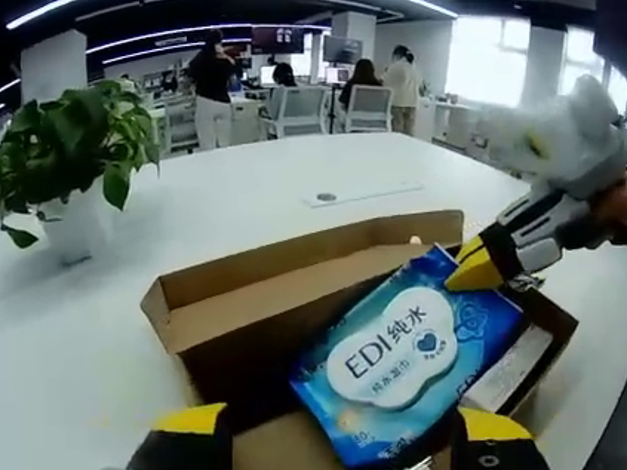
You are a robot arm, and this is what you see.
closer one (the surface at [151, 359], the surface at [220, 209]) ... The surface at [151, 359]
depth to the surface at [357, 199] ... 62.6 cm
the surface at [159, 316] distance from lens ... 22.6 cm
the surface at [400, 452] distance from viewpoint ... 16.9 cm
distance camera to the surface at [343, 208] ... 58.7 cm
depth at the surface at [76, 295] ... 36.2 cm
